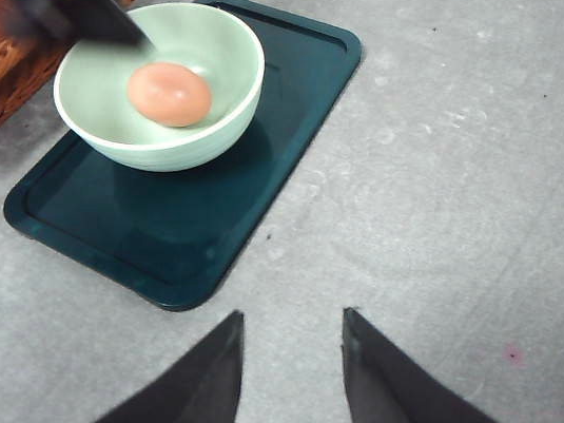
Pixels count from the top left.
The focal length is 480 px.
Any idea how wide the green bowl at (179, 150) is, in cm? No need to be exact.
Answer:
About 13 cm
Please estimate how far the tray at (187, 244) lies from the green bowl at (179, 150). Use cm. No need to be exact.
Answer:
About 6 cm
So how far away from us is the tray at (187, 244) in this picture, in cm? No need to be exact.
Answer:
About 31 cm
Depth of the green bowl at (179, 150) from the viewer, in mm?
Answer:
About 280 mm
